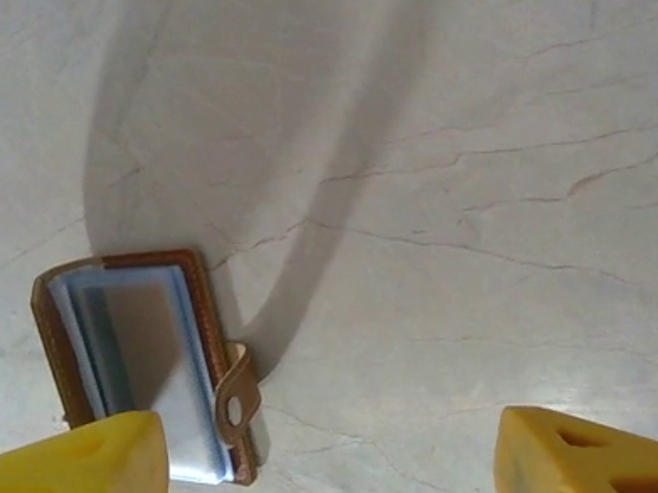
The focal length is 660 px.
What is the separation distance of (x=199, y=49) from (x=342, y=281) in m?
0.10

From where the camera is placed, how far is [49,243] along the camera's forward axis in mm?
315

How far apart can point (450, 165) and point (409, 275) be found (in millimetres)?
40

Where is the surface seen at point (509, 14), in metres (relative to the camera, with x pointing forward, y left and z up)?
(0.184, -0.051, 0.066)

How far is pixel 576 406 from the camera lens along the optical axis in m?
0.21

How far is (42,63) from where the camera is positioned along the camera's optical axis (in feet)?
0.93

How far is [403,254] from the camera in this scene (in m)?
0.22

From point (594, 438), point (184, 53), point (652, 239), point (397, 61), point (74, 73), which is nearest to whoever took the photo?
point (594, 438)

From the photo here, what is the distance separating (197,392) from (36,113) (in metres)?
0.15

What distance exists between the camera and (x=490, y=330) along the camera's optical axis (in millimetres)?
214

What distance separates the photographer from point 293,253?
9.61 inches

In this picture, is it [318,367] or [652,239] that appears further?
[318,367]

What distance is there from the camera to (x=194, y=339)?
27.0cm

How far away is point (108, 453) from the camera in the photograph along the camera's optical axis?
78mm

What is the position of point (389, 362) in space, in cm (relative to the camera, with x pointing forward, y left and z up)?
(23.7, -2.1, -4.0)

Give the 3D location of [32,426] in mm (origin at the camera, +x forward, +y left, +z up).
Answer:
(365, 162, -98)

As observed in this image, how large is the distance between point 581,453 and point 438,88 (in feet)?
0.47

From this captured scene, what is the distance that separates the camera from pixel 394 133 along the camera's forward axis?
0.21 m

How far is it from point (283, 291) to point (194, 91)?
83 millimetres

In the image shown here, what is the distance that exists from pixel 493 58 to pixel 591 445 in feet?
0.44

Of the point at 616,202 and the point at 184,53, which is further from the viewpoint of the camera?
the point at 184,53

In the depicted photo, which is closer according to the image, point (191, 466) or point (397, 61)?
point (397, 61)

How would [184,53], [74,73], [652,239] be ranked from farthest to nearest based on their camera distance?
[74,73] → [184,53] → [652,239]
